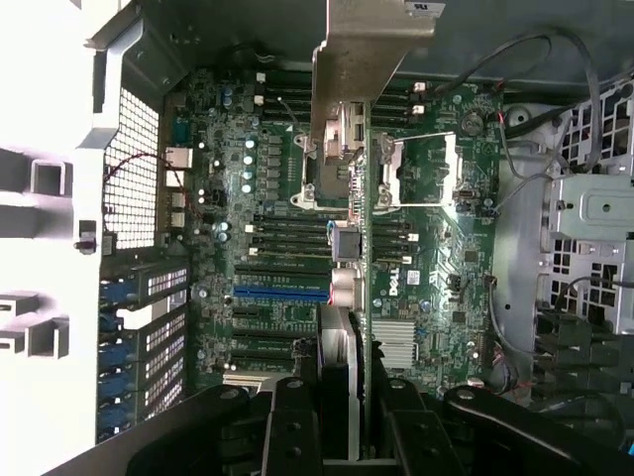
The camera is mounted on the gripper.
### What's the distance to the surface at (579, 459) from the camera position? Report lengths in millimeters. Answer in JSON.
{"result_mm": 76}

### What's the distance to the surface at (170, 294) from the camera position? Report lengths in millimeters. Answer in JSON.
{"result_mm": 321}

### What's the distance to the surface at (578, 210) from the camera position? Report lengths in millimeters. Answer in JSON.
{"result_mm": 289}

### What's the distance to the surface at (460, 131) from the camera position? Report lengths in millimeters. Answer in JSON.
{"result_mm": 364}

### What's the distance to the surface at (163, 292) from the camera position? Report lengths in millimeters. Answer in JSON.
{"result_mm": 306}

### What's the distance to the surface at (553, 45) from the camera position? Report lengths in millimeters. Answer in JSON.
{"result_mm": 286}

